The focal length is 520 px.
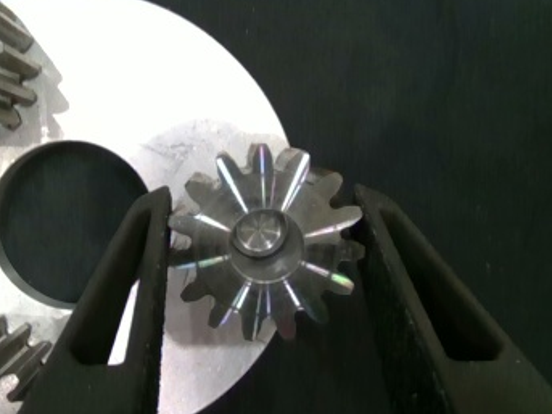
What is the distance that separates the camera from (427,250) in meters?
0.101

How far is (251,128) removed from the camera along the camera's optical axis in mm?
154

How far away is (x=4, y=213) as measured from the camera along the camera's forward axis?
15.5 cm

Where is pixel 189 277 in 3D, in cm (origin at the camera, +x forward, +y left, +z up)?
(13.0, 2.2, -1.8)

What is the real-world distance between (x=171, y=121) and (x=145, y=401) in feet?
0.321

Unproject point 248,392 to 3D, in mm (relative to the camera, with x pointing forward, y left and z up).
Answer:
(167, 9, -60)

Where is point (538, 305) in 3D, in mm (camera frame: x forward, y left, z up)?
(173, -81, -31)

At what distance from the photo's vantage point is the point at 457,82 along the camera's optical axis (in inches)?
6.52

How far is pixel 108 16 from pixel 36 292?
0.283 feet

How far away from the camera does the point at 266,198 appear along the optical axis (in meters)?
0.111

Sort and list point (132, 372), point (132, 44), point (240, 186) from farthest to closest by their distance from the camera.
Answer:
point (132, 44) > point (240, 186) > point (132, 372)

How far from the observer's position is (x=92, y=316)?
3.27 inches

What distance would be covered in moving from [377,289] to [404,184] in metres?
0.069

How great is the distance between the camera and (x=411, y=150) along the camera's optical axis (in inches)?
6.52

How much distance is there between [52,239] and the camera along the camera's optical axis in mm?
157

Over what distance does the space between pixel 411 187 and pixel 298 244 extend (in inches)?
2.70

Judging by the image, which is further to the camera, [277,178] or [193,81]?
[193,81]

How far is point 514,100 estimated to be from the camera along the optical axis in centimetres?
16.8

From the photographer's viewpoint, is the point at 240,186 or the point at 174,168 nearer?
the point at 240,186

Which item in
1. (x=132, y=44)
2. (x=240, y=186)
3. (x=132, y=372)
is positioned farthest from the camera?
(x=132, y=44)

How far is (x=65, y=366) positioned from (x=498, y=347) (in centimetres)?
6.5

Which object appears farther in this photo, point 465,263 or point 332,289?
point 465,263
